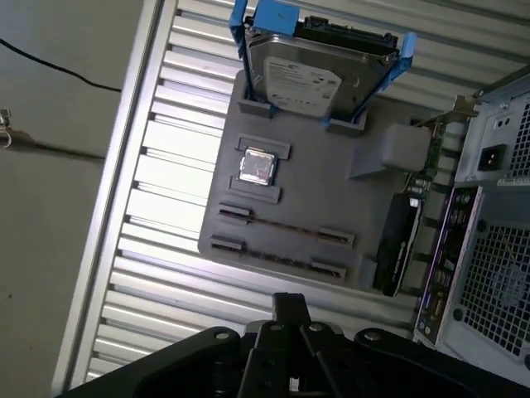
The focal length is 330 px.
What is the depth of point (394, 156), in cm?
21.7
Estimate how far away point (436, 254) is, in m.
0.346
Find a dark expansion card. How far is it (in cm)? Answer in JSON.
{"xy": [397, 240], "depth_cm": 28.5}
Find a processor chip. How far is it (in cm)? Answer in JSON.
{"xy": [257, 167], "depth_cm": 34.3}
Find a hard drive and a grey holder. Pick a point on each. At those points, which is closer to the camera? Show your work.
Hard drive: at (311, 71), depth: about 24.1 cm
Grey holder: at (331, 178), depth: about 35.3 cm
Depths: 24.1 < 35.3
Answer: hard drive
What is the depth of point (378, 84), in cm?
23.7
